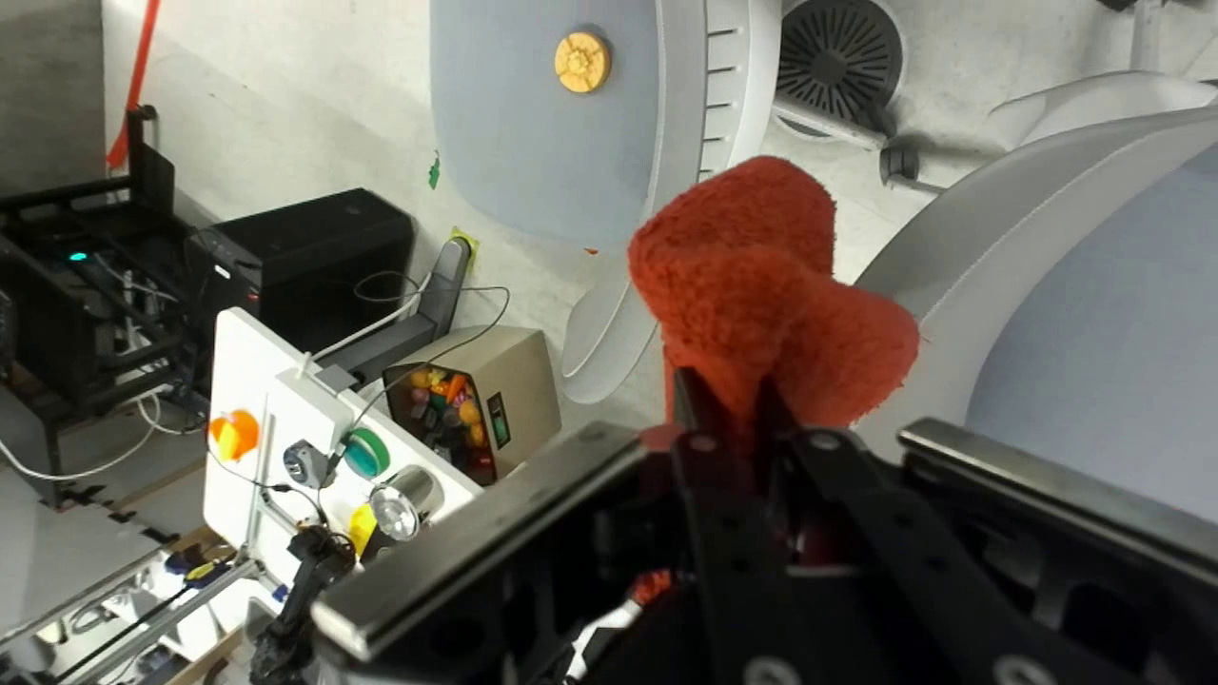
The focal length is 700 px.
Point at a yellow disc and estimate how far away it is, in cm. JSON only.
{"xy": [581, 62], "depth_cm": 89.9}
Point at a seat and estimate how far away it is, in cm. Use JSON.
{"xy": [533, 153], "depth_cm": 100.2}
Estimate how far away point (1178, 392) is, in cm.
66.7
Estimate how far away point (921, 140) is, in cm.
117.8
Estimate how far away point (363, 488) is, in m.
1.151
